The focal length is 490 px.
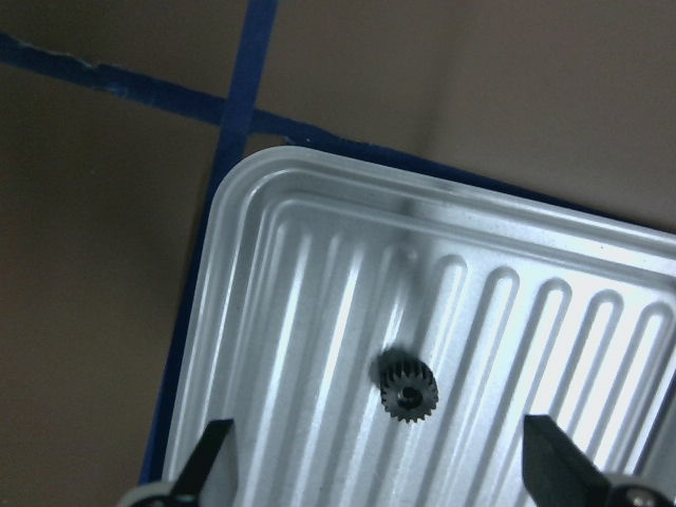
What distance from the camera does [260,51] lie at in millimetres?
171

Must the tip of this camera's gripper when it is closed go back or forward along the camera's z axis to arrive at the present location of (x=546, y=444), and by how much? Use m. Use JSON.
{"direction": "back", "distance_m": 0.031}

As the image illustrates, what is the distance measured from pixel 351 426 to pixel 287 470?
33 mm

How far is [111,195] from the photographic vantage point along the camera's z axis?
18.3 cm

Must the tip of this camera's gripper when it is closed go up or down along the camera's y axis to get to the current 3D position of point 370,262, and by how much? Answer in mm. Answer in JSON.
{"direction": "up", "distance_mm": 54}

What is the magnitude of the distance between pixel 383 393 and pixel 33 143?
0.160 metres

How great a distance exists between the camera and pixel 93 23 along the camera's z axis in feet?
0.561

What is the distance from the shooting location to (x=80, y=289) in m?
0.191

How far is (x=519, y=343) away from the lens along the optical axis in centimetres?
18.8

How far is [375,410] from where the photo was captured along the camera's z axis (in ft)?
0.642

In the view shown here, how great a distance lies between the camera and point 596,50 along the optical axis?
0.168 m

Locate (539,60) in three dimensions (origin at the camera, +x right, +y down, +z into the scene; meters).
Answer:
(0.069, -0.067, 0.169)

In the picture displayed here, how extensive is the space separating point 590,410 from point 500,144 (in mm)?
111

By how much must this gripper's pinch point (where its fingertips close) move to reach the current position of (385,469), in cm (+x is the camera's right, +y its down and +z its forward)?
(0.7, 3.1, 4.1)

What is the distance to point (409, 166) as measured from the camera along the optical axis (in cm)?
17.8

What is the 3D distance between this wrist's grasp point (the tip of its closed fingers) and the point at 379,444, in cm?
4.4

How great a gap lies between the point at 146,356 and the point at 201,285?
44mm

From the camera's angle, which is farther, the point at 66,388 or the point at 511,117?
the point at 66,388

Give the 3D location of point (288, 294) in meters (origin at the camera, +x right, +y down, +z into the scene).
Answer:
(-0.019, 0.015, 0.186)

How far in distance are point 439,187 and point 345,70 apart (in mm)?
53

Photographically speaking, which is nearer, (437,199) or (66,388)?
(437,199)

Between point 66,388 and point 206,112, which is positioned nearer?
point 206,112

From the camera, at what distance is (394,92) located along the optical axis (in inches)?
6.80

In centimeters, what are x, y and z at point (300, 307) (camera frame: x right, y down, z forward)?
(-1.5, 2.1, 18.7)
